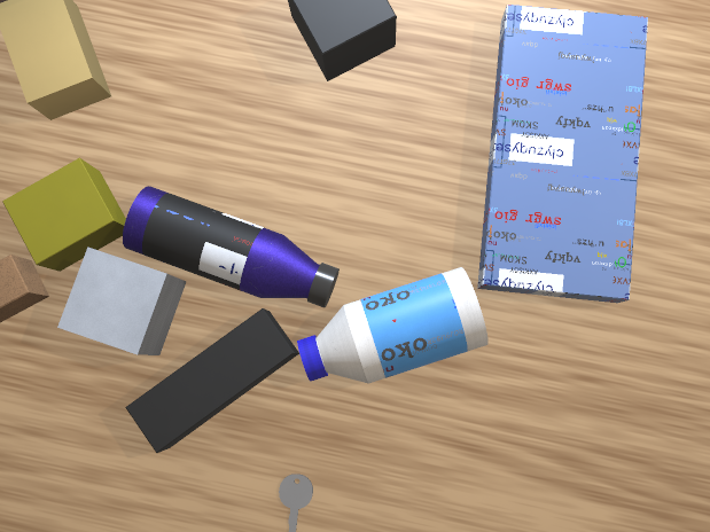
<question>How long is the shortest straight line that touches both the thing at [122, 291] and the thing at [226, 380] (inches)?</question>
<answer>approximately 0.8 inches</answer>
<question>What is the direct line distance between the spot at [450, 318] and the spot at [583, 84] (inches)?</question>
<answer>approximately 7.8 inches</answer>
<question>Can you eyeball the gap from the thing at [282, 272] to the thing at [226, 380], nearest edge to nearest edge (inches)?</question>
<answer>approximately 0.3 inches</answer>
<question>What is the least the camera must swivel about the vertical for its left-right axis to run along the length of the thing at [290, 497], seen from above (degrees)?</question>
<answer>approximately 75 degrees</answer>
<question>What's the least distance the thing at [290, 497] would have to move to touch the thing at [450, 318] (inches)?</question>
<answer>approximately 2.8 inches</answer>
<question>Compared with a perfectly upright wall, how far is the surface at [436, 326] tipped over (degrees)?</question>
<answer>approximately 78 degrees</answer>
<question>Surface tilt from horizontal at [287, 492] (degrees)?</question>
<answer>approximately 0 degrees</answer>
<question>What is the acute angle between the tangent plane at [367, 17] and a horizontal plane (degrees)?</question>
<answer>approximately 0 degrees</answer>
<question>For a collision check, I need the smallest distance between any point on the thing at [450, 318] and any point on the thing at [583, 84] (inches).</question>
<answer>approximately 0.4 inches</answer>
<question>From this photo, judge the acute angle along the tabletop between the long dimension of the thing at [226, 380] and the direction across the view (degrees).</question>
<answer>approximately 36 degrees</answer>
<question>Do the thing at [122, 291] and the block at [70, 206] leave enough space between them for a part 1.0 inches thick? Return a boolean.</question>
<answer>false</answer>
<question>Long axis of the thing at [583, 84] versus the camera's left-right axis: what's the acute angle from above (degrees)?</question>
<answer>approximately 84 degrees</answer>
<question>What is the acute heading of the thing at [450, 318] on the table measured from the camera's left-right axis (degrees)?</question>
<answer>approximately 18 degrees</answer>
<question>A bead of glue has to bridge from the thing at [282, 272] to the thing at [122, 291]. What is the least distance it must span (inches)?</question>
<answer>approximately 0.3 inches</answer>
